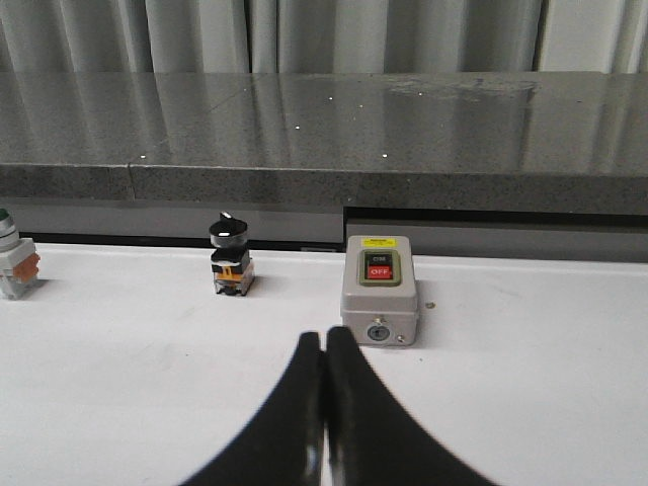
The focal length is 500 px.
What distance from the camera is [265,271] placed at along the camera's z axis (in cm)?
50.3

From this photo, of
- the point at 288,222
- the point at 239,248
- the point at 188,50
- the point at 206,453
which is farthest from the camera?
the point at 188,50

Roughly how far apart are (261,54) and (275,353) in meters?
0.810

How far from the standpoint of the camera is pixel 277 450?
6.8cm

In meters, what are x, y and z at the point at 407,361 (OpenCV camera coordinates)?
(0.066, 0.099, 0.379)

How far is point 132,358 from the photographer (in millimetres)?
390

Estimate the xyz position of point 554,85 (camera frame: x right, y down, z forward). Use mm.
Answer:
(404, -252, 870)

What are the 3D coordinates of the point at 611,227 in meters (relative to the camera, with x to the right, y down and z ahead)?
(0.286, -0.004, 0.495)

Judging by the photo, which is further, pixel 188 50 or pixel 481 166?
pixel 188 50

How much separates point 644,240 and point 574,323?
14.9 cm

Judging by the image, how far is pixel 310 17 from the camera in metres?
1.034

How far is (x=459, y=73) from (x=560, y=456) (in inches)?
34.04

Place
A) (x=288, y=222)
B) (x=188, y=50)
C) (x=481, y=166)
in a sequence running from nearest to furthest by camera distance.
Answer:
(x=481, y=166) < (x=288, y=222) < (x=188, y=50)

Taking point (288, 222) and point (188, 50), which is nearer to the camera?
point (288, 222)

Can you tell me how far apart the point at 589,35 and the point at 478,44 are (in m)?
0.205

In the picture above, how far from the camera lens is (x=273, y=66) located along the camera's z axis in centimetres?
106.3

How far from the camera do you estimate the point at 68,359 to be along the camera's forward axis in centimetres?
39.0

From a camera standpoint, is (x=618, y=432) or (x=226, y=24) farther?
(x=226, y=24)

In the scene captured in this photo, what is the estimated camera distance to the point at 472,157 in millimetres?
518

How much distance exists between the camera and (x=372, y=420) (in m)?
0.075

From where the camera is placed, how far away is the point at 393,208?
0.497 m

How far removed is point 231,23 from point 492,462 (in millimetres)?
952

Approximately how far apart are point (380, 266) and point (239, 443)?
339 mm
